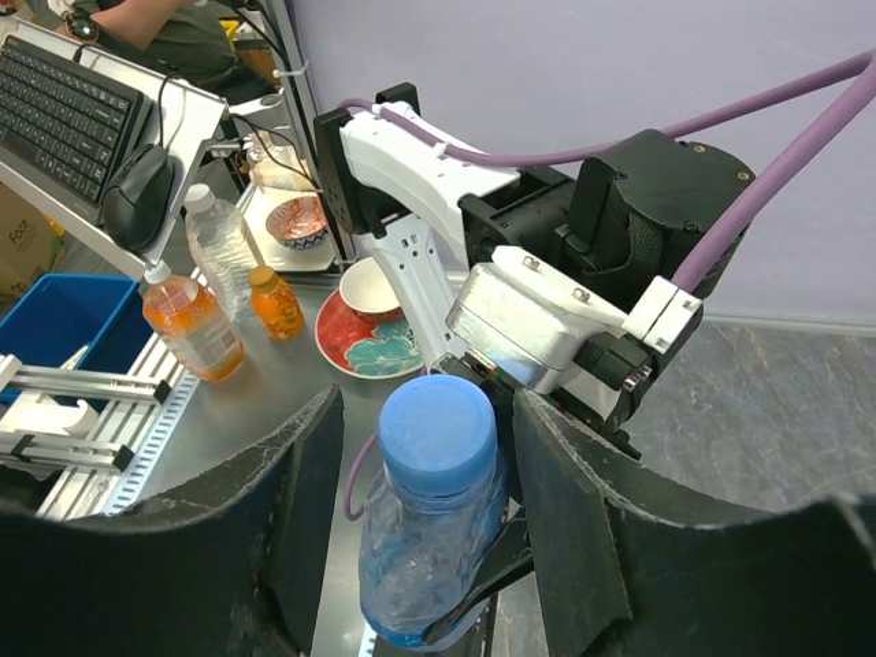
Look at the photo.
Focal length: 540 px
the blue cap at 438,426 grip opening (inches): 1.2
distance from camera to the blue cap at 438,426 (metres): 0.140
